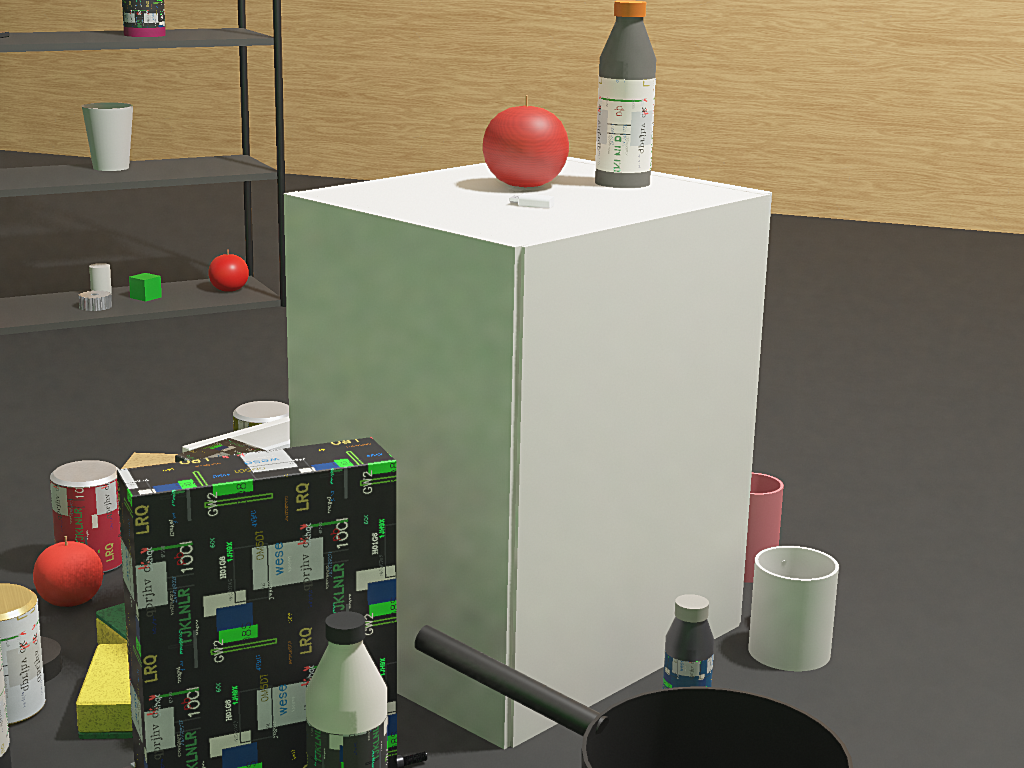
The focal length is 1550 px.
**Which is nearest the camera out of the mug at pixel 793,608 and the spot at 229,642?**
the spot at 229,642

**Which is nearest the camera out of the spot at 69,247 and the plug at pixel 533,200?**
the plug at pixel 533,200

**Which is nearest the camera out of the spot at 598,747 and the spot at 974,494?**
the spot at 598,747

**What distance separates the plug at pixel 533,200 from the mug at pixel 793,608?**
0.47 m

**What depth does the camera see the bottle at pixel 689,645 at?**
1.38 m

